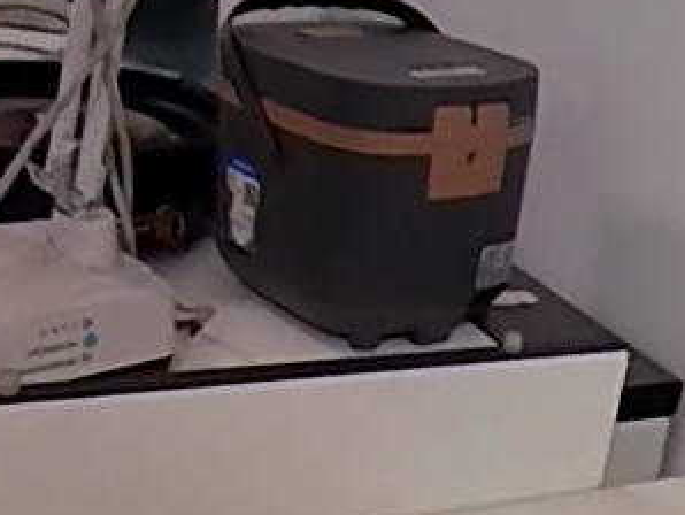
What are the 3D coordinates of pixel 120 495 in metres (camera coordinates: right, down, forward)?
(-0.102, 0.110, 0.600)

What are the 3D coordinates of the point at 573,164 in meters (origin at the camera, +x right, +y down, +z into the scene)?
(0.171, -0.069, 0.953)

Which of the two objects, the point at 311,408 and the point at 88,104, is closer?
the point at 311,408

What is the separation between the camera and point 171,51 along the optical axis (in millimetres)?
1371

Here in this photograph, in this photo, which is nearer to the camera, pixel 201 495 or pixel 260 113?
pixel 201 495

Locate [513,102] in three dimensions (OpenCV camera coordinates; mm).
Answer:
(112, -101, 846)

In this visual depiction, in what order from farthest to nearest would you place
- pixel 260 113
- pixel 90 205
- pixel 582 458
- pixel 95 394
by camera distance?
pixel 260 113, pixel 90 205, pixel 582 458, pixel 95 394

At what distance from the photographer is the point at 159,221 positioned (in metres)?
0.97

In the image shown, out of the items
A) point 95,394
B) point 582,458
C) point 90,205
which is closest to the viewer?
point 95,394

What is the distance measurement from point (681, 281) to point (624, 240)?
0.06m

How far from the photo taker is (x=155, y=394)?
58.8 cm

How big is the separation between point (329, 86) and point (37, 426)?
339 millimetres

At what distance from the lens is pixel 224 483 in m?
0.62

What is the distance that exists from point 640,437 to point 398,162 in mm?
253

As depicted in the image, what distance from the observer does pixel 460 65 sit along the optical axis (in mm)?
846

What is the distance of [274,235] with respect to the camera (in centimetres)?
89.6

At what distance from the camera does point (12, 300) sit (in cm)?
72.2

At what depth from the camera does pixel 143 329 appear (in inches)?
30.21

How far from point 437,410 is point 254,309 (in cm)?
25.8

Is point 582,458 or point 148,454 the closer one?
point 148,454

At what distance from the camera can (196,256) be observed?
39.58 inches

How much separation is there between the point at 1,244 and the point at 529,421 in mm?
322

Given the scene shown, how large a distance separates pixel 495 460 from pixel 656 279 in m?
0.32
